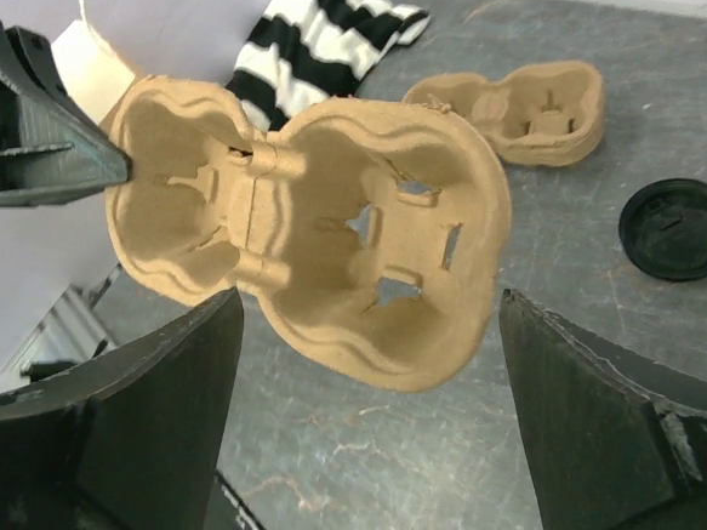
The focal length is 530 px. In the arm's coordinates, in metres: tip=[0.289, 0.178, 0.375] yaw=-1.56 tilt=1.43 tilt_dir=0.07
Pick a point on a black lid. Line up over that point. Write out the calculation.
Black lid: at (679, 229)
Going straight down, the gripper lands at: (436, 356)
Error right in the picture ≈ 0.137 m
Error up in the picture ≈ 0.179 m
Picture right, in the arm's axes = (cos(yaw), sin(yaw)) = (cos(-1.56), sin(-1.56)) = (0.011, -1.000)
Picture up, in the arm's axes = (-sin(yaw), cos(yaw)) = (1.000, 0.011)
Move = error right × picture right + error up × picture up = 0.137 × (0.011, -1.000) + 0.179 × (1.000, 0.011) = (0.181, -0.135) m
New position = tip + move = (0.289, 0.178) + (0.181, -0.135) = (0.470, 0.043) m
Length of the move = √(0.181² + (-0.135)²) = 0.226 m
Lined up already (within 0.02 m)? 0.226 ≥ 0.02, so no
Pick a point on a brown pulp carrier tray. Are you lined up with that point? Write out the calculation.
Brown pulp carrier tray: at (240, 201)
Going straight down, the gripper lands at: (436, 356)
Error right in the picture ≈ -0.084 m
Error up in the picture ≈ 0.080 m
Picture right, in the arm's axes = (cos(yaw), sin(yaw)) = (cos(-1.56), sin(-1.56)) = (0.011, -1.000)
Picture up, in the arm's axes = (-sin(yaw), cos(yaw)) = (1.000, 0.011)
Move = error right × picture right + error up × picture up = -0.084 × (0.011, -1.000) + 0.080 × (1.000, 0.011) = (0.079, 0.085) m
New position = tip + move = (0.289, 0.178) + (0.079, 0.085) = (0.368, 0.263) m
Length of the move = √(0.079² + 0.085²) = 0.116 m
Lined up (within 0.02 m)? 0.116 ≥ 0.02, so no
